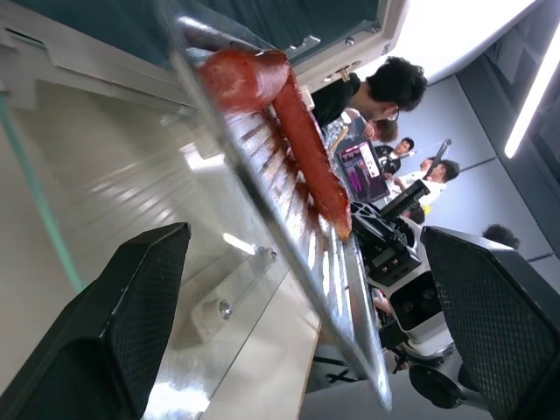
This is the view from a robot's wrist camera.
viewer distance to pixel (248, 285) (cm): 28
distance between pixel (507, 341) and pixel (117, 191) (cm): 19
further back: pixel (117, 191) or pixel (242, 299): pixel (242, 299)
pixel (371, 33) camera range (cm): 31
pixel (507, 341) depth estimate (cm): 6
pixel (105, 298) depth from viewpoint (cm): 6
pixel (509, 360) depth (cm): 6
